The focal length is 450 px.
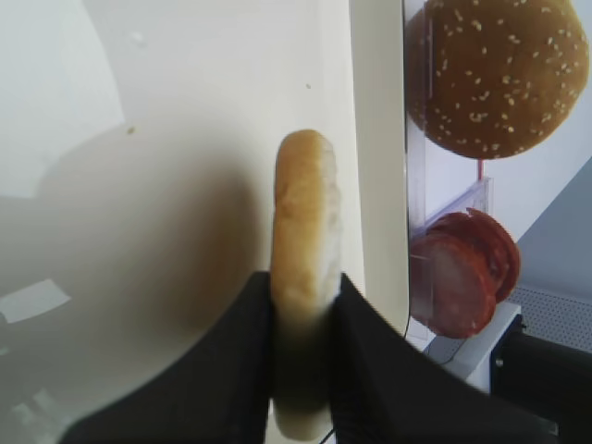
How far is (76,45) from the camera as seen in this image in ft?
0.425

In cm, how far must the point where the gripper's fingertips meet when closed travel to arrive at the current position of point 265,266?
8.3

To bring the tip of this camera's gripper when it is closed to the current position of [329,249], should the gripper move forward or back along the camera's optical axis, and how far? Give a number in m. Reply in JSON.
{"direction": "back", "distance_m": 0.019}

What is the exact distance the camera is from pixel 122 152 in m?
0.144

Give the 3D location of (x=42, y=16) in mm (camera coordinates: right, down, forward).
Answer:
(-68, -49, 122)

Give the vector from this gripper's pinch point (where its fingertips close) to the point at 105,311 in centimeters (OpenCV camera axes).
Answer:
(-6.3, 0.8, 2.6)

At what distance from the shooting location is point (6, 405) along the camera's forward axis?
12.8cm

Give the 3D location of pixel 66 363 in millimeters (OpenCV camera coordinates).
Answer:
(-70, 50, 139)

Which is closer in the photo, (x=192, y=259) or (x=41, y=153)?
(x=41, y=153)

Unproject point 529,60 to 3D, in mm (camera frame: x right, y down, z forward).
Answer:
(105, -63, 206)

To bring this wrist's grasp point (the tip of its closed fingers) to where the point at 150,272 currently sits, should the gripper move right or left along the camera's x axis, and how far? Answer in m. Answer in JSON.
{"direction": "left", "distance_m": 0.052}

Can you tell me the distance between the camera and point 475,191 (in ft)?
1.255

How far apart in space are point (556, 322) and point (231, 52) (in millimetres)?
1742

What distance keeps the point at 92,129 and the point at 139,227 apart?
1.37 inches

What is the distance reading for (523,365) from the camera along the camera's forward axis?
1.337ft

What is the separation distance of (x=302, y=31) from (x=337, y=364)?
0.493 ft

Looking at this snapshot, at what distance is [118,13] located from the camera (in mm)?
137

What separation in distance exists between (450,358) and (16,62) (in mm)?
406

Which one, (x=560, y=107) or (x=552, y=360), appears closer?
(x=560, y=107)

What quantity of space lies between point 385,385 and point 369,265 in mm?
202

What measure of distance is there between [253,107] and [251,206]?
41 mm

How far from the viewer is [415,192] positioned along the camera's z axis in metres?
0.247

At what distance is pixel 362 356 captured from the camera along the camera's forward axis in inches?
2.99

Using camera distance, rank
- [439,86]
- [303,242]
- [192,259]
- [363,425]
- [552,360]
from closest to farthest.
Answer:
[363,425], [303,242], [192,259], [439,86], [552,360]

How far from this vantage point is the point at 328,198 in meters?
0.106

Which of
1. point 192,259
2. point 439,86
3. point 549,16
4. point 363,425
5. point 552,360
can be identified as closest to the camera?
point 363,425

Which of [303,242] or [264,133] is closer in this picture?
[303,242]
